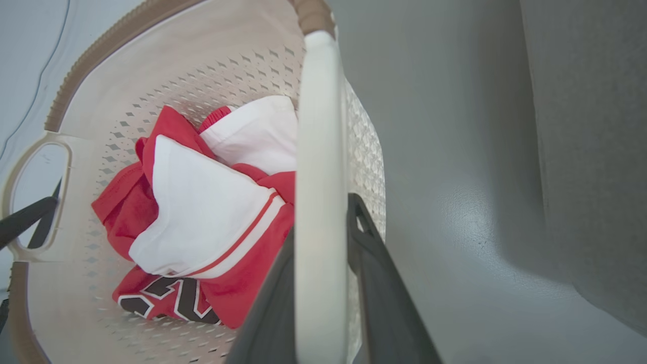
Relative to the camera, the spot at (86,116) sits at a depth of 20.8 cm.
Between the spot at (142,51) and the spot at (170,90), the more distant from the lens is the spot at (170,90).
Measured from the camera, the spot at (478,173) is 20.6 cm away.
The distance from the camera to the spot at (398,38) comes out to 21.7 cm.
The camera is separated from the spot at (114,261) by 24.0 cm.
